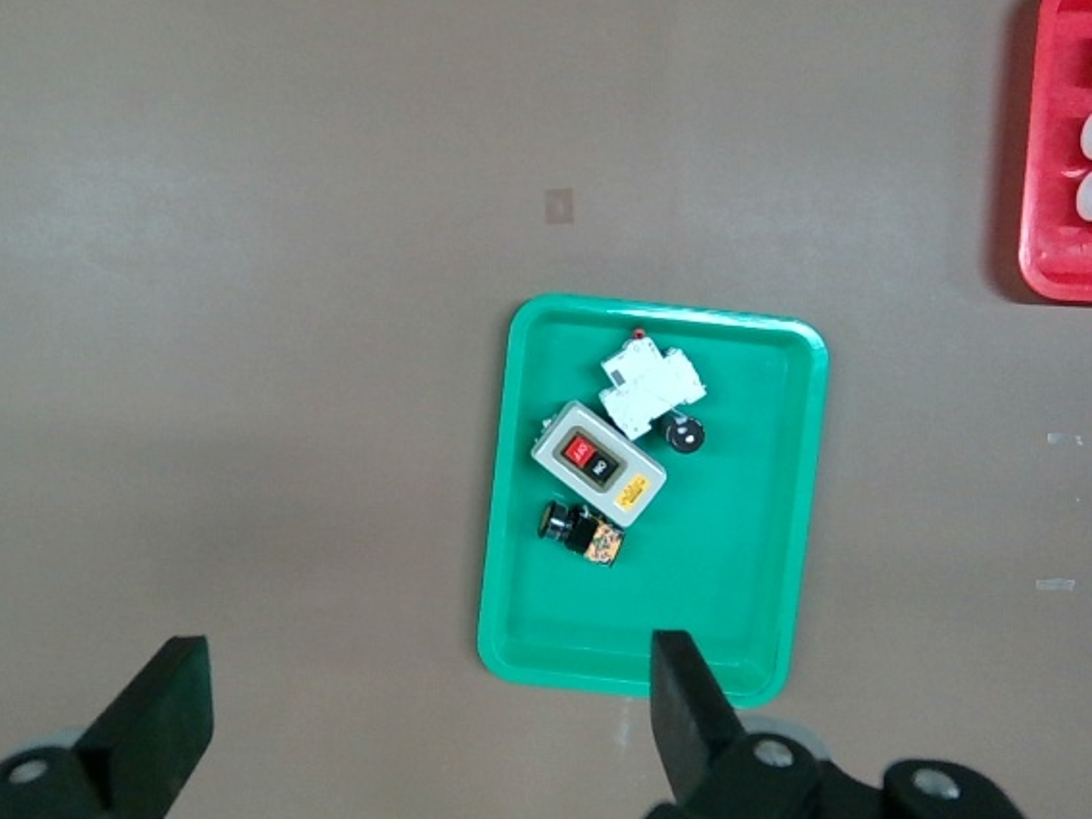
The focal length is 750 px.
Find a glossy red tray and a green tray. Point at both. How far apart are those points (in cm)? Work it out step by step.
Glossy red tray: pixel (1056, 239), depth: about 62.0 cm
Green tray: pixel (713, 557), depth: about 64.6 cm
Gap across the image: about 39.1 cm
Depth gap = 64.6 - 62.0 = 2.6 cm
Total distance = sqrt(gap across the image^2 + depth gap^2) = sqrt(39.1^2 + 2.6^2) = 39.2 cm
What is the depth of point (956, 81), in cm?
61.7
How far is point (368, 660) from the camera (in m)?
0.665
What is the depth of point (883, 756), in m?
0.654
